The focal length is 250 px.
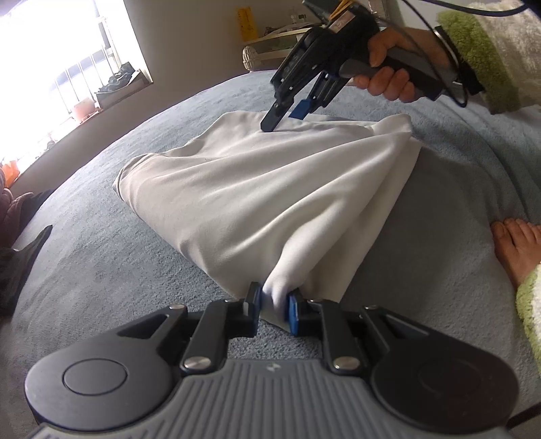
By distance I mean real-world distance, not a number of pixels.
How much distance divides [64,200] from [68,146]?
1009 mm

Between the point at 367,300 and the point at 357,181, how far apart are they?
8.0 centimetres

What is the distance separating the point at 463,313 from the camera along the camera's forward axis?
0.120m

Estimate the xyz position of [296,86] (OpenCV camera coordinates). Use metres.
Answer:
(0.026, -0.156, 0.239)

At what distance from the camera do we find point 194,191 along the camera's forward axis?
0.678 feet

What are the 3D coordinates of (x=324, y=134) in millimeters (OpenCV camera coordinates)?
(52, -98, 237)

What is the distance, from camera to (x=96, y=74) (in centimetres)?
143.1

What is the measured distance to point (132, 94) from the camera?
124.8 centimetres

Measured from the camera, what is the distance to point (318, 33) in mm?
200

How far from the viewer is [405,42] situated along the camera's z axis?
187 mm

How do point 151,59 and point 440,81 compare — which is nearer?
point 440,81

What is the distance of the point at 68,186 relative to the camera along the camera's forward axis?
0.583m

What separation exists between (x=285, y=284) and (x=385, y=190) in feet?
0.382

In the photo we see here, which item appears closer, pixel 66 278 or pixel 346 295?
pixel 346 295

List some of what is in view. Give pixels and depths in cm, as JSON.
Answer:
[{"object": "white garment", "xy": [256, 188], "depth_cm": 18.7}, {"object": "blue bed cover", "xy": [101, 256], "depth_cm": 25.2}]

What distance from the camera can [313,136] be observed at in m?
0.235

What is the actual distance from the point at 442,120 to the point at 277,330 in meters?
0.378

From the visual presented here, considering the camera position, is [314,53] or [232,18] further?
[232,18]
